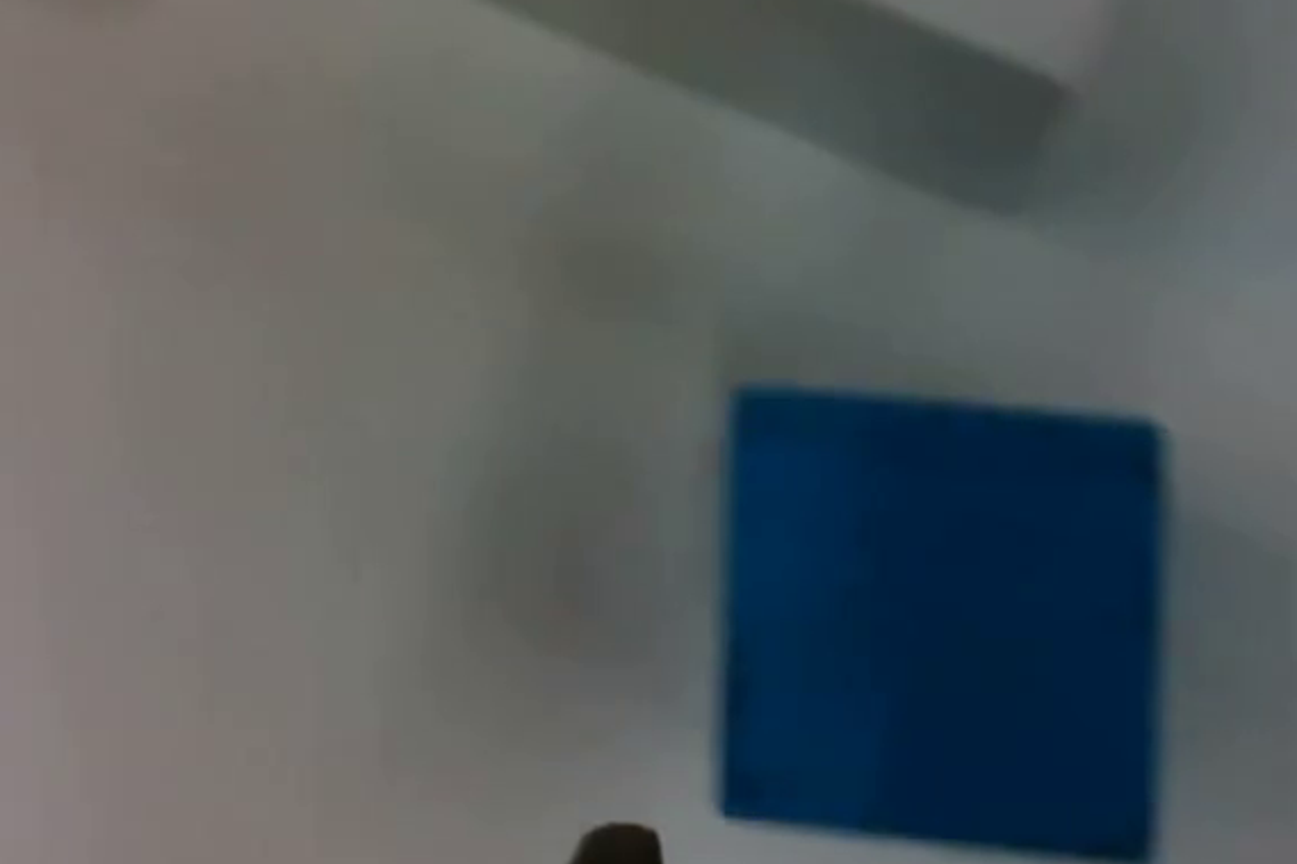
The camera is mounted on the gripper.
How much jaw opening does the block near (x=942, y=625) require? Tell me briefly. 2.0 inches
what depth is the block near (x=942, y=625) at
Tell me briefly. Depth: 6.4 inches.
